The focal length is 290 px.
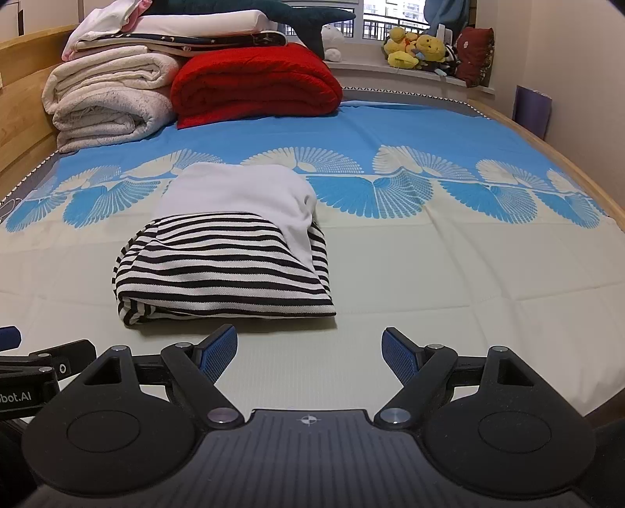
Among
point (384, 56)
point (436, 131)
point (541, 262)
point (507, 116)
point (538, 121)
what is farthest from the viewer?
point (384, 56)

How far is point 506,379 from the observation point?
0.238ft

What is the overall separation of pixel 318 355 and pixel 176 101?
0.924m

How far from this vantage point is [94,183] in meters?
0.592

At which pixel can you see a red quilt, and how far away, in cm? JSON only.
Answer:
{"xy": [257, 81], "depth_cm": 78.2}

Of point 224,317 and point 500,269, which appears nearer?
point 224,317

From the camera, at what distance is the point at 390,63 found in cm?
119.6

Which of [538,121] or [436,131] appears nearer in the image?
[436,131]

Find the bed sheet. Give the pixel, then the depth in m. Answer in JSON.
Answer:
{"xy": [468, 266], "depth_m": 0.382}

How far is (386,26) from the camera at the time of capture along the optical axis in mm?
1629

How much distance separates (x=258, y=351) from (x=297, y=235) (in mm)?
141

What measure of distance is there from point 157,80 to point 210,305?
3.028 ft

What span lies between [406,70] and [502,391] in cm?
157.6

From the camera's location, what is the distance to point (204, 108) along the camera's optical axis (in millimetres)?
839

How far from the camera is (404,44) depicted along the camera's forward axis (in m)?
1.202

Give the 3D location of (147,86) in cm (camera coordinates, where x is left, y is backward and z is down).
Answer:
(56.3, -75.5, -60.8)

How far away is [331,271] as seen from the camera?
0.372 m

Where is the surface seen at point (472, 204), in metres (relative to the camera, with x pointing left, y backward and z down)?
(-0.326, -0.514, -0.116)

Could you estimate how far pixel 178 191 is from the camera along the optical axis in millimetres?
394
